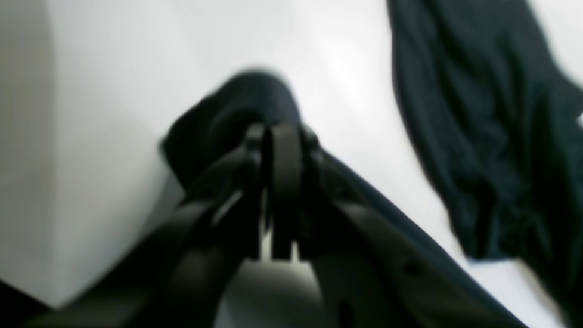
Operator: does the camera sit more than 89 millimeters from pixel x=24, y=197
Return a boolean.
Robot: true
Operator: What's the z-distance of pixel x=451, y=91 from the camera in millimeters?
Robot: 304 millimeters
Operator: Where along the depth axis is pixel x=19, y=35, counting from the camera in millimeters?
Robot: 221 millimeters
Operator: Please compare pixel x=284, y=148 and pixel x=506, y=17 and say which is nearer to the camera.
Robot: pixel x=284, y=148
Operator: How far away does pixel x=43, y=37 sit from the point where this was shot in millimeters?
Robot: 225 millimeters
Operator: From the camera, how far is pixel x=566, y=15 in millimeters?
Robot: 384 millimeters
